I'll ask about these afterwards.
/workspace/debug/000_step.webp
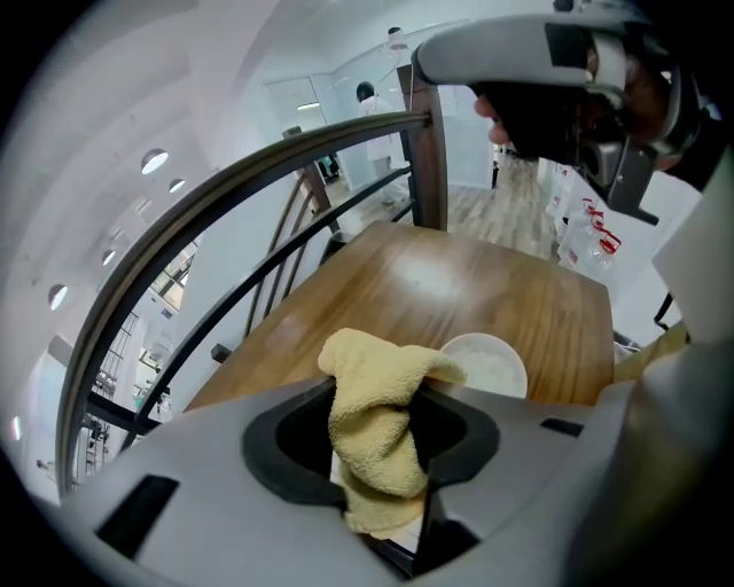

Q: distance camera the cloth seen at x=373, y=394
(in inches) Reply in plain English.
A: Roughly 2.9 inches.
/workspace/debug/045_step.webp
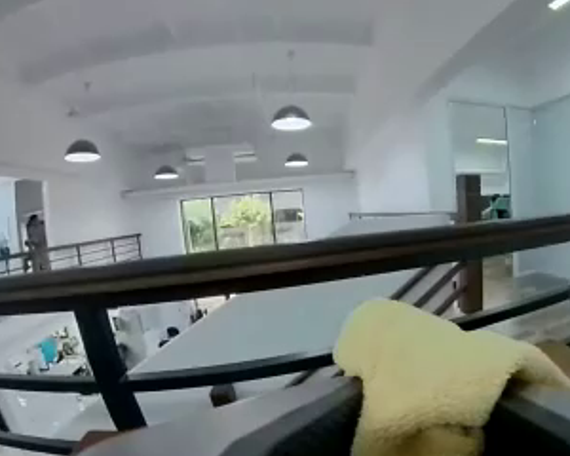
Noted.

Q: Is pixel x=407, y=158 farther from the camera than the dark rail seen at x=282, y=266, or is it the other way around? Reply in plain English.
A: Farther: pixel x=407, y=158
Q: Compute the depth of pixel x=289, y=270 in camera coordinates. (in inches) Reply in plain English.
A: Pixel x=289, y=270 sits about 20.6 inches away.
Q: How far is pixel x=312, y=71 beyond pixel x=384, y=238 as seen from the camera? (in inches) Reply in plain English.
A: That's about 156.7 inches.
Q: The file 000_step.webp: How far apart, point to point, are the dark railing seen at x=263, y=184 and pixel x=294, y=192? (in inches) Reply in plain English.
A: Looks like 65.1 inches.
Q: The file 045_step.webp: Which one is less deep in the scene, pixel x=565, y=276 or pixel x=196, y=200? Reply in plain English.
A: Looks like pixel x=565, y=276.
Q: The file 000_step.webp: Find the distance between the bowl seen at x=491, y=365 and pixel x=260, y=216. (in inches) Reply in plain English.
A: 78.2 inches
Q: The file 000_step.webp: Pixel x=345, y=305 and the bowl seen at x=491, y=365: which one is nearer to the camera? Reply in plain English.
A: The bowl seen at x=491, y=365 sits closer.
